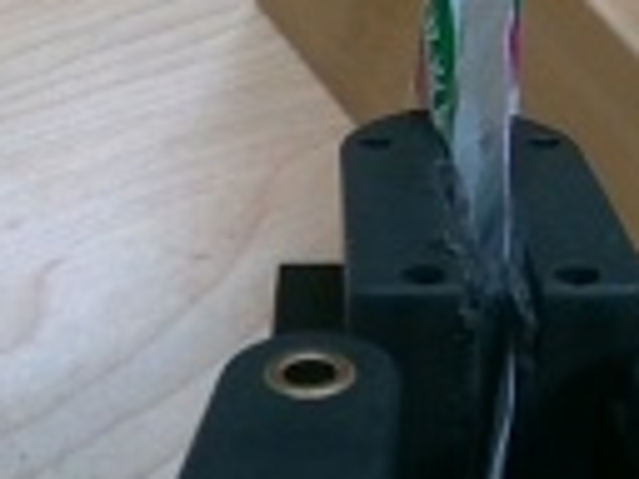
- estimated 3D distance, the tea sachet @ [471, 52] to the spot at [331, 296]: 2.7 cm
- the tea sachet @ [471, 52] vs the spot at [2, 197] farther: the spot at [2, 197]
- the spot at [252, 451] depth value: 7.1 cm
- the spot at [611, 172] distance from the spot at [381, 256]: 11.3 cm
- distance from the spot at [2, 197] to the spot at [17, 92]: 2.7 cm
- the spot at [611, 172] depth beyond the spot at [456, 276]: 10.5 cm
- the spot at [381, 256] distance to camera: 9.1 cm
